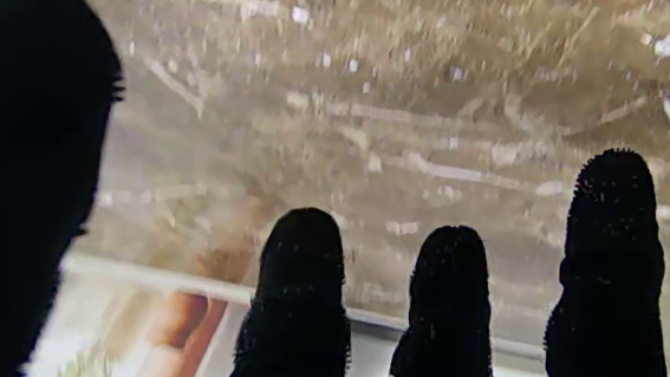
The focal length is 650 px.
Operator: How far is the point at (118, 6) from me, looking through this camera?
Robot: 11.6 inches
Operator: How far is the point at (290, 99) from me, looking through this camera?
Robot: 12.4 inches
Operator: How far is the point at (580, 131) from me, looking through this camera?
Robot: 9.9 inches
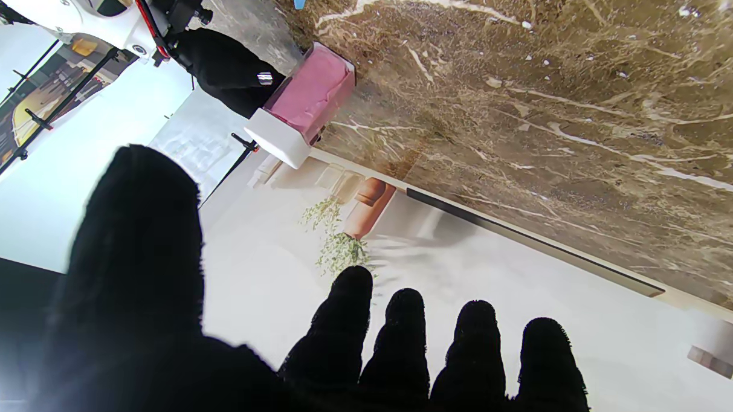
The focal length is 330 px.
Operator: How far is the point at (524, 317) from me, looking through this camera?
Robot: 22.2 inches
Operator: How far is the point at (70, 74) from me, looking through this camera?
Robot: 92.5 inches
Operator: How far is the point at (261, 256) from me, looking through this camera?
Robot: 37.1 inches
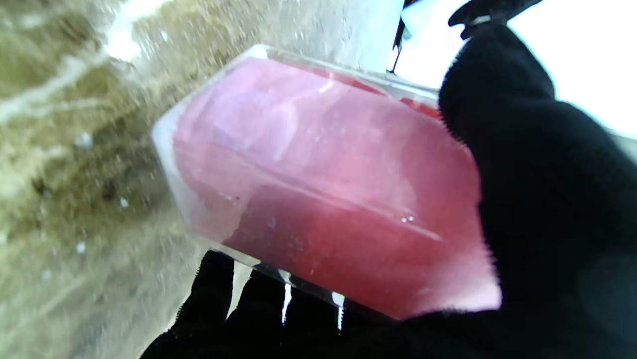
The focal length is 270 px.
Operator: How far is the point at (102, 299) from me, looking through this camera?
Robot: 5.4 inches
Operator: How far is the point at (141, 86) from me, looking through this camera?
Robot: 4.6 inches
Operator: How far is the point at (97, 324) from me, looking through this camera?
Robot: 5.5 inches
